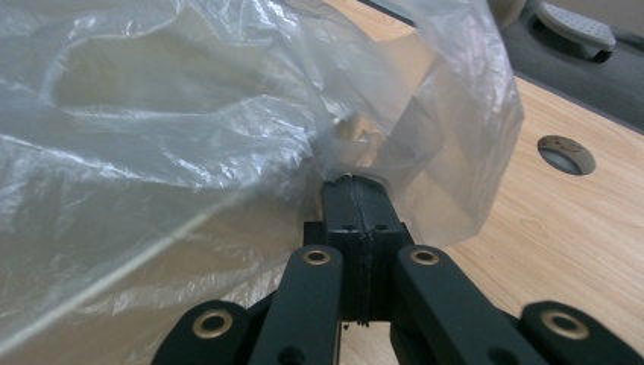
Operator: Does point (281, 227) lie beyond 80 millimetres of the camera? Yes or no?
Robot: Yes.
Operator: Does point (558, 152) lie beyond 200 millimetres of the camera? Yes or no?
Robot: Yes.
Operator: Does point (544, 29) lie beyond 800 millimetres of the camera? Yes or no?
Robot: Yes.
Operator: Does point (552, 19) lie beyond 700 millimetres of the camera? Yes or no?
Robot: Yes.
